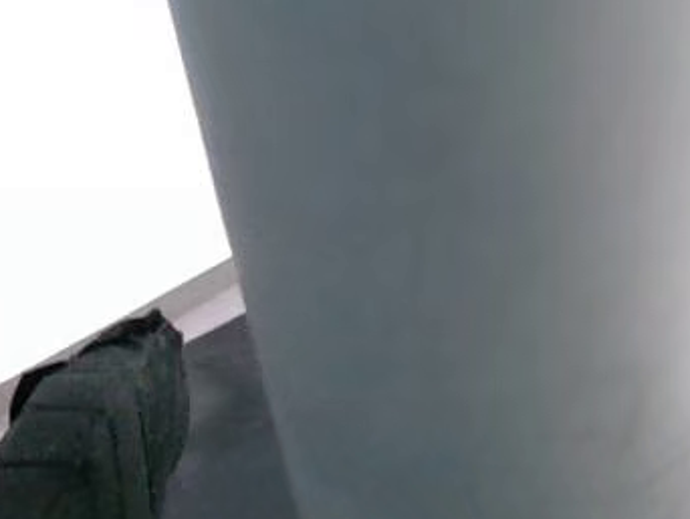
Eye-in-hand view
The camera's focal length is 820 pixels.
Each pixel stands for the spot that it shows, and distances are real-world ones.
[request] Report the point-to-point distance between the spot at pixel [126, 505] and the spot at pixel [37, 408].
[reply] 1.2 cm
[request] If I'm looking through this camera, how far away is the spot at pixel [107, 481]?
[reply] 7.3 cm
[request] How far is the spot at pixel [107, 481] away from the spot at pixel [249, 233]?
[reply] 3.1 cm
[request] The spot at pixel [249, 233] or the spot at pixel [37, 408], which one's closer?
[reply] the spot at pixel [249, 233]
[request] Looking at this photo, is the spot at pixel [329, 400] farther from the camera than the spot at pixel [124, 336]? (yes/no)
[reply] no
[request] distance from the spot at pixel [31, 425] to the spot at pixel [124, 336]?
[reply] 2.2 cm
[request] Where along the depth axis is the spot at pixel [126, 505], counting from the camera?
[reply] 7.6 cm
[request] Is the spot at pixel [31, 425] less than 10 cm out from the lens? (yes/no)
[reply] yes
